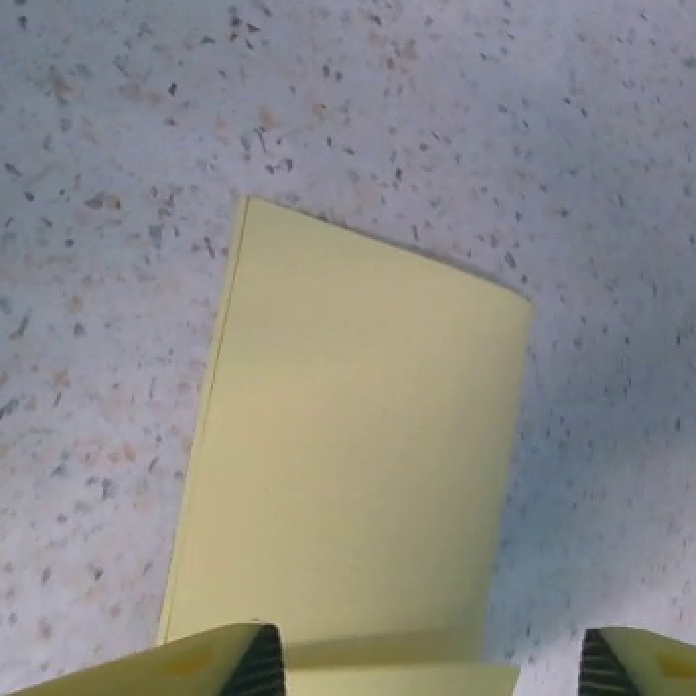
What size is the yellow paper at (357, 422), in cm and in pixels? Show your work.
Real size ~ 9.3 cm
Edges: (318, 642), (390, 246)
Size in the image = sqrt((390 - 318)**2 + (642 - 246)**2) = 402 px
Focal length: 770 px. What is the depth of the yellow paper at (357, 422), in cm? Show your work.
Distance = focal length * real size / size in the image = 770 * 9.3 / 402 = 17.8 cm
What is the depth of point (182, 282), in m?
0.146
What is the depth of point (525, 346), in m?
0.218
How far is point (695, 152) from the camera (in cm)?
27.5
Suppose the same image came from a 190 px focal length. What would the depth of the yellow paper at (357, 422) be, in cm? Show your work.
Distance = focal length * real size / size in the image = 190 * 9.3 / 402 = 4.4 cm
